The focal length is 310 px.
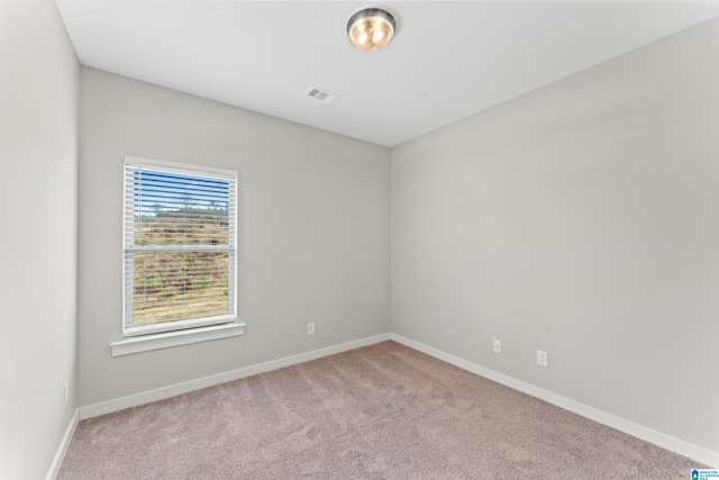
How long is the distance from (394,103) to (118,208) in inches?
99.5

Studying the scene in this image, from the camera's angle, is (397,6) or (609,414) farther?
(609,414)

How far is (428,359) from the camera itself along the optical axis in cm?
349

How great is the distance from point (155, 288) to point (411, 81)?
2.74m

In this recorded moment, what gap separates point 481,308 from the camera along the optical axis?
3.11 metres

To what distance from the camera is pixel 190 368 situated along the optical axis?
2.73 metres

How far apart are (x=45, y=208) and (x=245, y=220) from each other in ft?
5.00

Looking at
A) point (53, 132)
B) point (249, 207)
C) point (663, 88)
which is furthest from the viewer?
point (249, 207)

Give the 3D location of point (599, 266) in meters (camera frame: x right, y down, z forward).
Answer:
(1.79, 0.20, 2.30)

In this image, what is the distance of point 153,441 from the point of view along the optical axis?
80.5 inches

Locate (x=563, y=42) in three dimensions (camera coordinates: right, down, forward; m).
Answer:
(1.36, -1.32, 2.06)

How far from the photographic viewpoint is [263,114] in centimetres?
316

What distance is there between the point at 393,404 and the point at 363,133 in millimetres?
2892

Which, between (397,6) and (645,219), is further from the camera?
(645,219)

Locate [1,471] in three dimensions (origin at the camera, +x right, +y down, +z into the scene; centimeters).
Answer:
(-129, 83, 111)

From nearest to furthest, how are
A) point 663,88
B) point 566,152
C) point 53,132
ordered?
point 53,132
point 663,88
point 566,152

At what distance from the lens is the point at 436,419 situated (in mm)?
2301

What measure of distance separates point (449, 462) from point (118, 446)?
210 centimetres

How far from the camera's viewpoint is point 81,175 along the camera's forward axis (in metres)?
2.29

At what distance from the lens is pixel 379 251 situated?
13.5ft

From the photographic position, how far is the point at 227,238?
2.96 meters

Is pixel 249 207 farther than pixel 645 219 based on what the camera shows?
Yes

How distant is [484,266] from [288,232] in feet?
6.77
